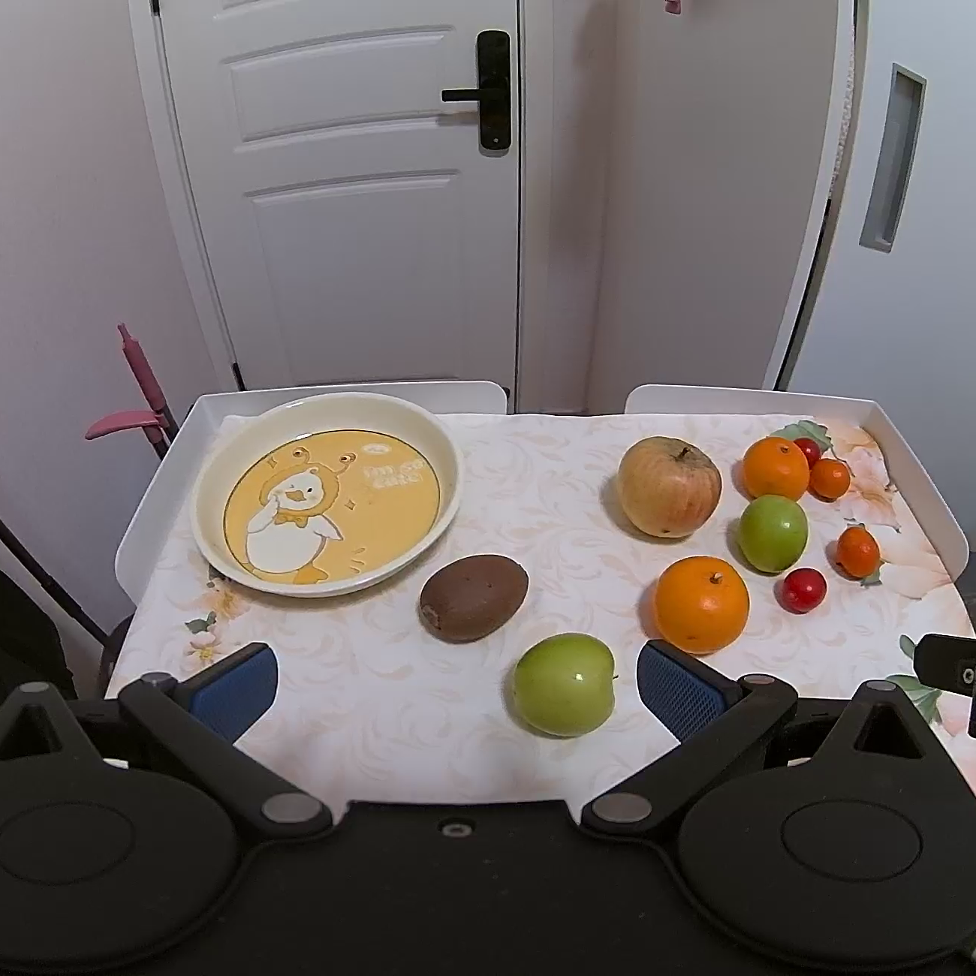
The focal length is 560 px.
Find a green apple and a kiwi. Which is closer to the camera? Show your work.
Green apple: pixel (564, 694), depth ≈ 26.9 cm
Kiwi: pixel (474, 598), depth ≈ 32.2 cm
Compare the depths: 26.9 < 32.2
Closer to the camera: green apple
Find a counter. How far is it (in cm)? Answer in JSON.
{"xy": [540, 466], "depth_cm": 44.3}
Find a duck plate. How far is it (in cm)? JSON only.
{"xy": [224, 468], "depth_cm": 42.0}
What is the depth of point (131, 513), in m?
1.06
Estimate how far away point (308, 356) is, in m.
1.43
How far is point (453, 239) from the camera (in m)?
1.19
